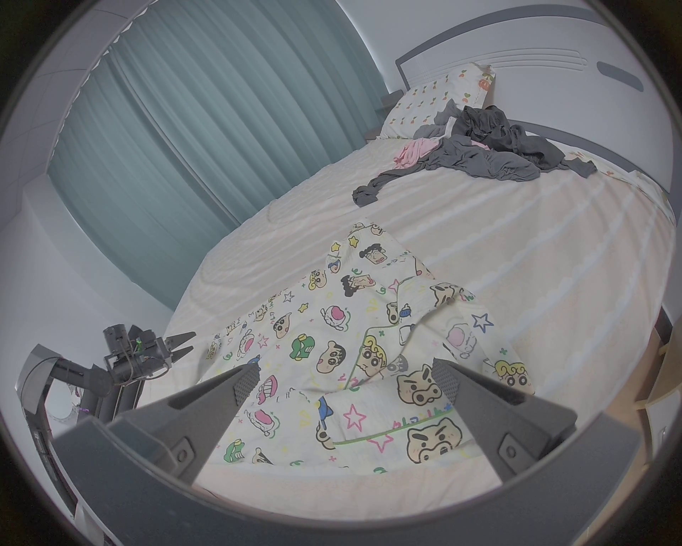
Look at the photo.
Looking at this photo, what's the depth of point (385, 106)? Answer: ~44.6 inches
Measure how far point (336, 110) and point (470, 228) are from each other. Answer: ~59.8 inches
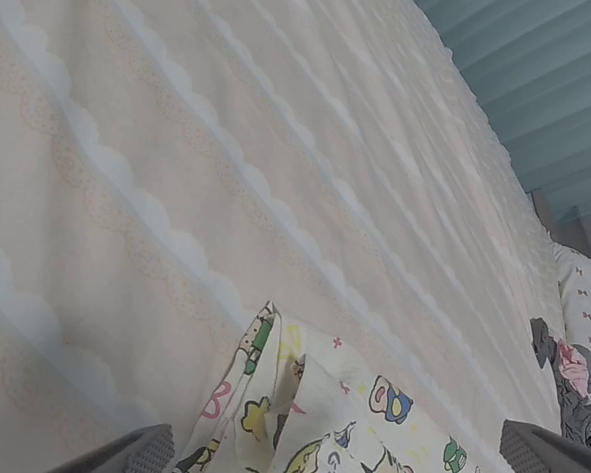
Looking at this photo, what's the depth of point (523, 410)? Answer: ~17.5 inches
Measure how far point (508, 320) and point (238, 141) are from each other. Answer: ~20.5 inches
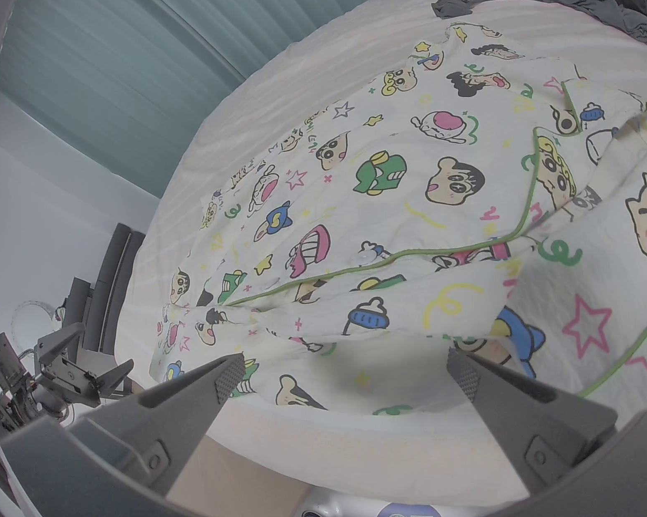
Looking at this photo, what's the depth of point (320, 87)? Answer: ~12.6 inches
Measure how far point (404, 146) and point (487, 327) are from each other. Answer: ~6.2 inches
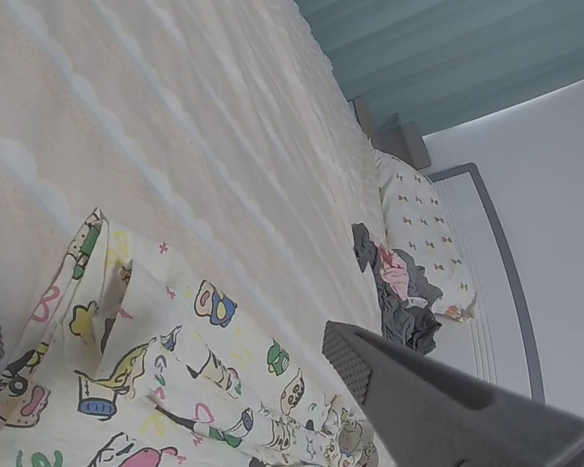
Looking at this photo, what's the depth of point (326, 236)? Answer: ~23.2 inches
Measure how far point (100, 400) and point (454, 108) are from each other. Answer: ~80.4 inches
